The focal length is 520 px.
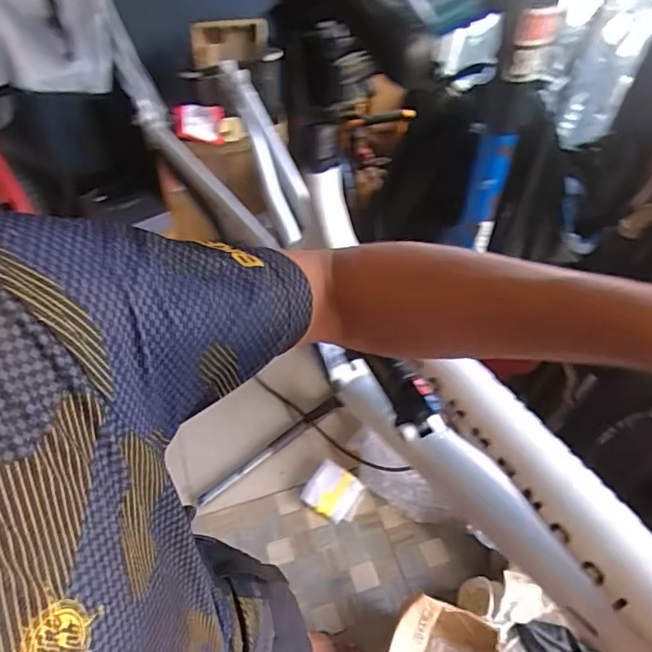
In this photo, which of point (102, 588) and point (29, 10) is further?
point (29, 10)

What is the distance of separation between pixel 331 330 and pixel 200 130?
4.975ft

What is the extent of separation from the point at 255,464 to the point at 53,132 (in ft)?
4.111

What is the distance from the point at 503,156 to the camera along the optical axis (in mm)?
695

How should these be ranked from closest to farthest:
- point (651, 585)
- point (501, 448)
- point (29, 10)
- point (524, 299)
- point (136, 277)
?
1. point (136, 277)
2. point (524, 299)
3. point (651, 585)
4. point (501, 448)
5. point (29, 10)

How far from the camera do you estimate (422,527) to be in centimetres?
146.0

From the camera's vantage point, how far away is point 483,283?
12.08 inches

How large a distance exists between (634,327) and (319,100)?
33.1cm

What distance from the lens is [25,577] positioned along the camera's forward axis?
0.620 feet

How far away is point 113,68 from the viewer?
161.9 centimetres

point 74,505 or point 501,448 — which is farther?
point 501,448

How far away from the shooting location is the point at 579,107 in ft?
7.035

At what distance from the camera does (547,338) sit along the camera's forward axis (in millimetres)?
291

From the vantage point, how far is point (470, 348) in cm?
33.1

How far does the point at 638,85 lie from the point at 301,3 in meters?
1.149

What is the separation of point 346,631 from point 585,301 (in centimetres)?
129.6

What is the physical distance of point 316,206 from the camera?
2.081 feet

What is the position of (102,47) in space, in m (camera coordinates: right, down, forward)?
(-0.668, -0.828, 1.586)

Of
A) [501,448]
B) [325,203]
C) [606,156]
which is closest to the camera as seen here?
[501,448]

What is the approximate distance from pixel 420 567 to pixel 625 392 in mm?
687

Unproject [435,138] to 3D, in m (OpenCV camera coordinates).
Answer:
(0.346, -0.592, 1.703)

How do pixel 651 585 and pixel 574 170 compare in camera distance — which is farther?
pixel 574 170

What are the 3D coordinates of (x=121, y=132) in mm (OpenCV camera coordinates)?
(-655, -615, 1683)
